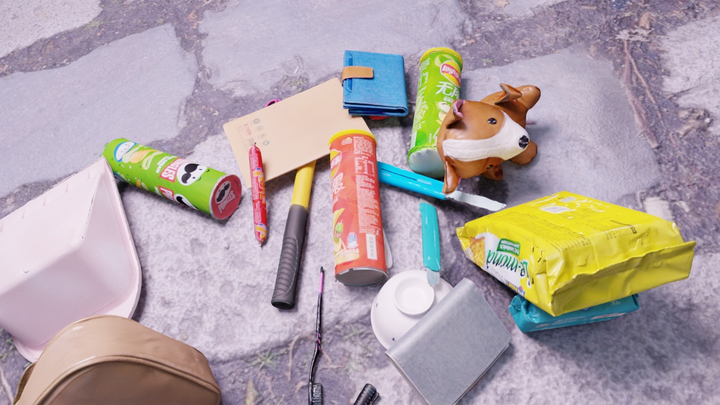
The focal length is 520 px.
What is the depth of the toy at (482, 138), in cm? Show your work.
Endpoints: (500, 83), (500, 179)
True span ≈ 13.0 cm
Apparent span = 179 − 83 = 96 px
Distance = focal length × true span / apparent span = 520 × 13.0 / 96 = 70.4 cm
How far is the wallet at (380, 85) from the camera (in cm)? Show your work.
Endpoints: (375, 52), (375, 115)
True span ≈ 10.2 cm
Apparent span = 115 − 52 = 63 px
Distance = focal length × true span / apparent span = 520 × 10.2 / 63 = 84.2 cm
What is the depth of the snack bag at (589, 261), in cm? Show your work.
Endpoints: (456, 230), (694, 245)
True span ≈ 27.0 cm
Apparent span = √((694 − 456)² + (245 − 230)²) = 238 px
Distance = focal length × true span / apparent span = 520 × 27.0 / 238 = 59.0 cm
